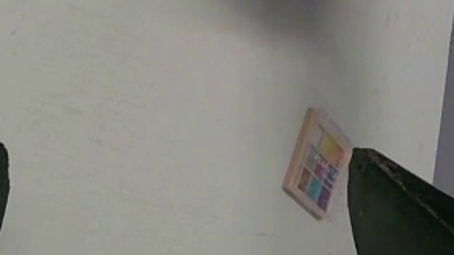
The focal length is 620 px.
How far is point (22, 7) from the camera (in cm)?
28.7
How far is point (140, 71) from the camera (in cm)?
34.6
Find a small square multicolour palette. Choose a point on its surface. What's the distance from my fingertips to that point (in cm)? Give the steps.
Where the fingertips would meet: at (174, 159), depth ≈ 14.9 cm
Small square multicolour palette: at (322, 153), depth ≈ 50.5 cm
Ahead = object depth - fingertip depth = 50.5 - 14.9 = 35.6 cm
Right of the fingertips ≈ 10.8 cm
Down from the fingertips ≈ 3.5 cm
Total distance = sqrt(ahead^2 + right^2 + down^2) = sqrt(35.6^2 + 10.8^2 + 3.5^2) = 37.4 cm
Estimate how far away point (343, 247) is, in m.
0.549
